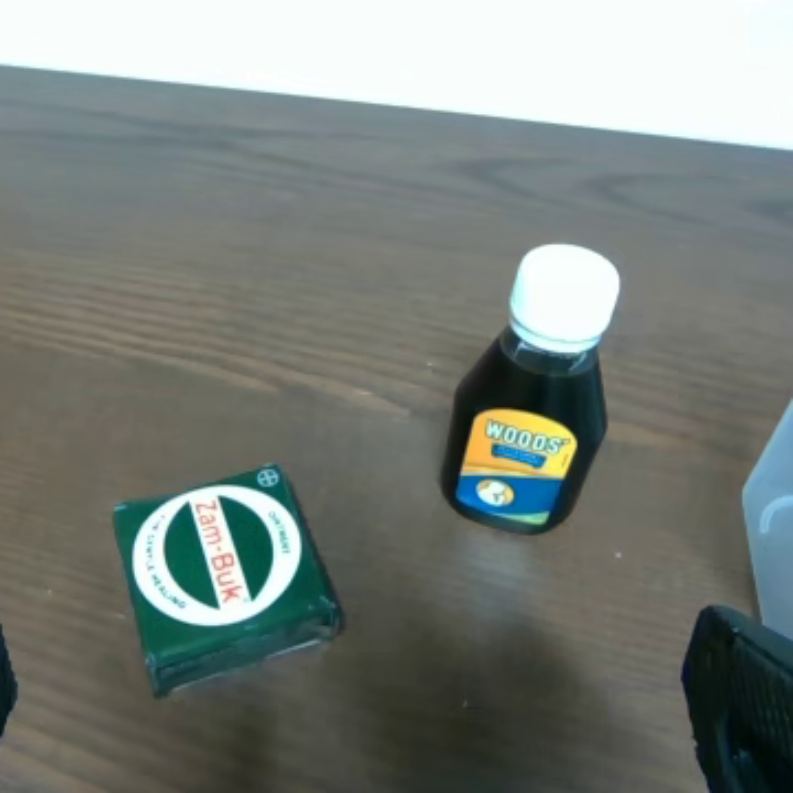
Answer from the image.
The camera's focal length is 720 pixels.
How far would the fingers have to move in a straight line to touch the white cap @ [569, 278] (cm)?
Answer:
approx. 15.6 centimeters
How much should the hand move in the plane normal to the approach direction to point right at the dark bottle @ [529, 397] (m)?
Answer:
right by 0.066 meters / down by 0.031 meters
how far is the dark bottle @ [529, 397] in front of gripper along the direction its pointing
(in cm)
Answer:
approx. 14.1 centimeters
